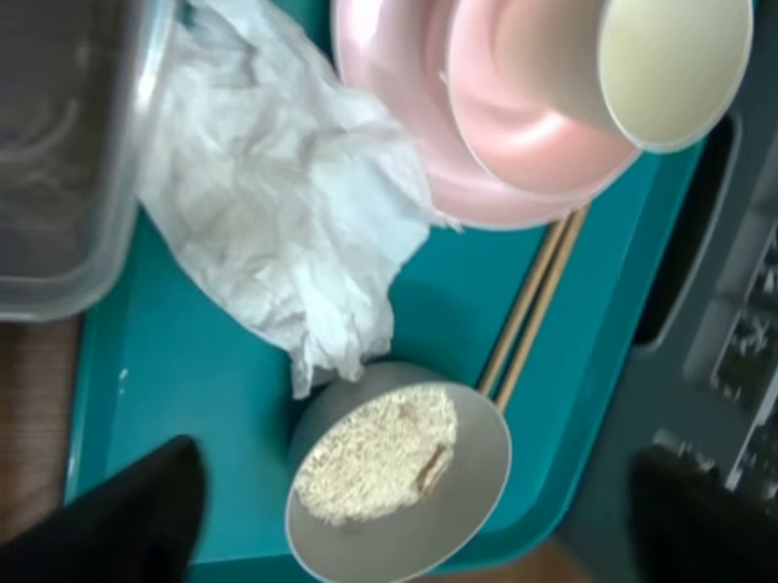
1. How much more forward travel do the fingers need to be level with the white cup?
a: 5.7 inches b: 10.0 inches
a
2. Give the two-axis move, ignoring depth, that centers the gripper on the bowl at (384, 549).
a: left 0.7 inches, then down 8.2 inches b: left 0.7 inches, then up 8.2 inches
a
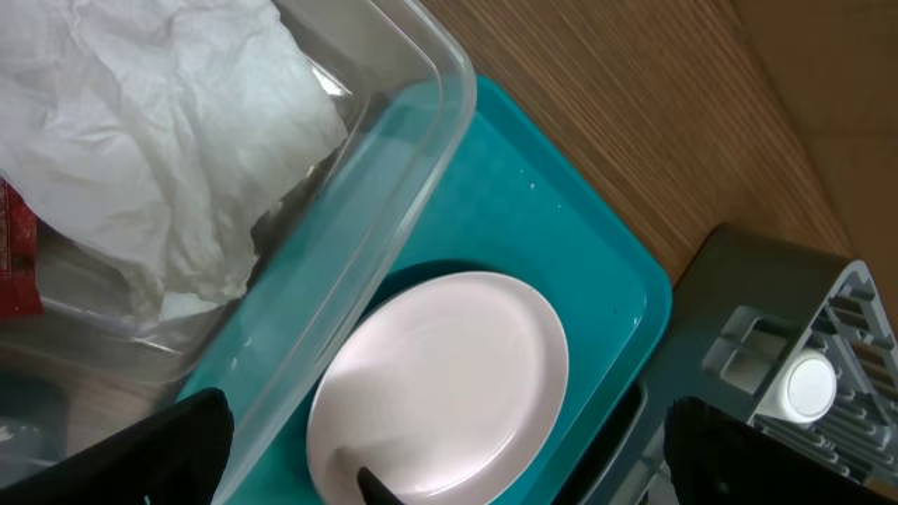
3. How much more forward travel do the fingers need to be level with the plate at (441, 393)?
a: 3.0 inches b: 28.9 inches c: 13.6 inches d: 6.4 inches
d
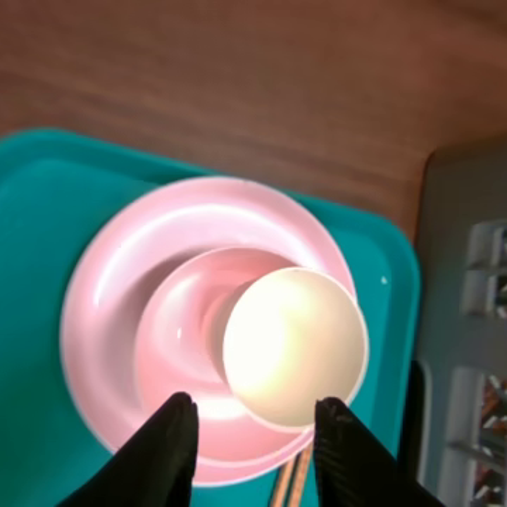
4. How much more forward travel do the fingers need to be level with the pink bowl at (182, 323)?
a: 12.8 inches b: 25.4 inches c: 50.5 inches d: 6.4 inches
d
